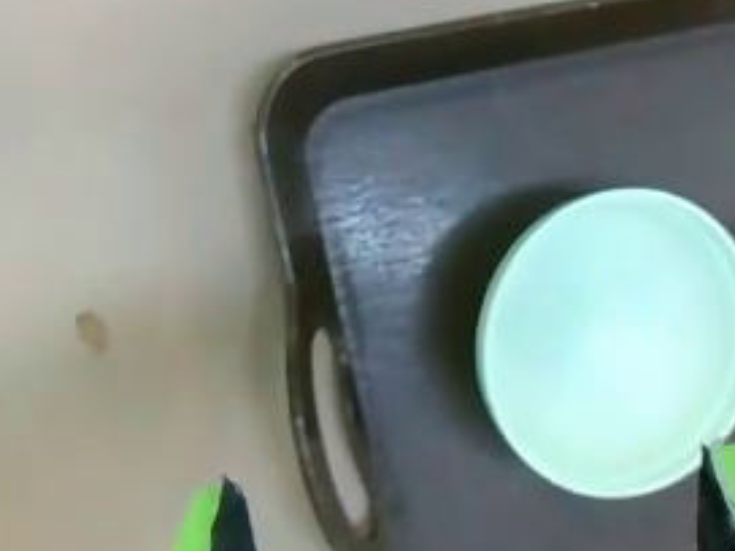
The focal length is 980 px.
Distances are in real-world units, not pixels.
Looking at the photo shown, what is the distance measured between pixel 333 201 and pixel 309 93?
43mm

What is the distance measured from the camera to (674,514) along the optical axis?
43.0cm

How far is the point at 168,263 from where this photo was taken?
0.37 metres

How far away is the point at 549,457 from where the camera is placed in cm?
36.8

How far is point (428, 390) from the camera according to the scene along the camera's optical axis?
394 mm

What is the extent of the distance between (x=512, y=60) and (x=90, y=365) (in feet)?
0.70

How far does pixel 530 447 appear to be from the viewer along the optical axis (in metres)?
0.37

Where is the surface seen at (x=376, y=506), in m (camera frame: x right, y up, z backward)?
(0.003, -0.095, -0.397)

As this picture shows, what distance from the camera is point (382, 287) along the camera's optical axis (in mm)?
387

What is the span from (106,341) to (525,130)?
0.19 meters

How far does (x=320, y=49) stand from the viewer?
36.9 cm

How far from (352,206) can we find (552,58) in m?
0.11

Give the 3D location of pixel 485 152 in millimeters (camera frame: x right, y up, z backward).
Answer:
(49, 50, -400)

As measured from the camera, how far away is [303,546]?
1.292 feet

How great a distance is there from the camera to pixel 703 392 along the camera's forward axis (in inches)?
15.24

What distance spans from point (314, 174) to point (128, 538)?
0.532 ft

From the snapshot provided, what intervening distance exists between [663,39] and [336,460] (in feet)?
0.76

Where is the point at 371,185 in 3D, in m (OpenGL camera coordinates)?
(0.002, 0.036, -0.388)
